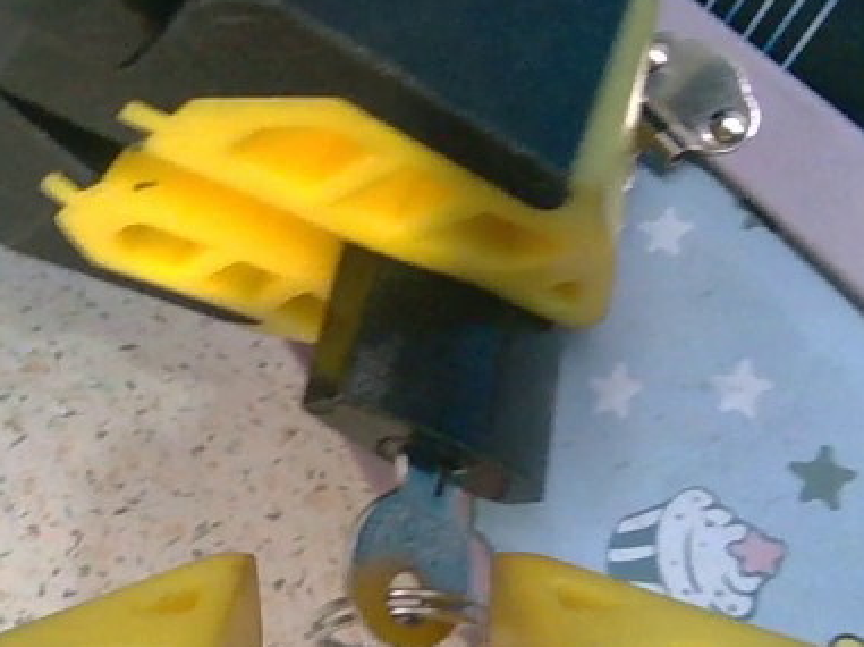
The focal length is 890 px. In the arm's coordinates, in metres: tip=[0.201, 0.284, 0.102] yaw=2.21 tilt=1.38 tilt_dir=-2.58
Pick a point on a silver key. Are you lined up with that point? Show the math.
Silver key: at (416, 539)
Spot straight below the gripper: (374, 600)
Error right in the picture ≈ 0.003 m
Error up in the picture ≈ 0.005 m
Picture right, in the arm's axes = (cos(yaw), sin(yaw)) = (cos(2.21), sin(2.21)) = (-0.597, 0.803)
Picture up, in the arm's axes = (-sin(yaw), cos(yaw)) = (-0.803, -0.597)
Move = error right × picture right + error up × picture up = 0.003 × (-0.597, 0.803) + 0.005 × (-0.803, -0.597) = (-0.006, -0.001) m
New position = tip + move = (0.201, 0.284) + (-0.006, -0.001) = (0.195, 0.283) m
Distance to move = √((-0.006)² + (-0.001)²) = 0.006 m
Lined up (within 0.02 m)? 0.006 < 0.02, so yes
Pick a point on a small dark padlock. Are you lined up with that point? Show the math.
Small dark padlock: at (432, 364)
Spot straight below the gripper: (374, 600)
Error right in the picture ≈ 0.000 m
Error up in the picture ≈ 0.016 m
Picture right, in the arm's axes = (cos(yaw), sin(yaw)) = (cos(2.21), sin(2.21)) = (-0.597, 0.803)
Picture up, in the arm's axes = (-sin(yaw), cos(yaw)) = (-0.803, -0.597)
Move = error right × picture right + error up × picture up = 0.000 × (-0.597, 0.803) + 0.016 × (-0.803, -0.597) = (-0.013, -0.010) m
New position = tip + move = (0.201, 0.284) + (-0.013, -0.010) = (0.188, 0.274) m
Distance to move = √((-0.013)² + (-0.010)²) = 0.016 m
Lined up (within 0.02 m)? 0.016 < 0.02, so yes
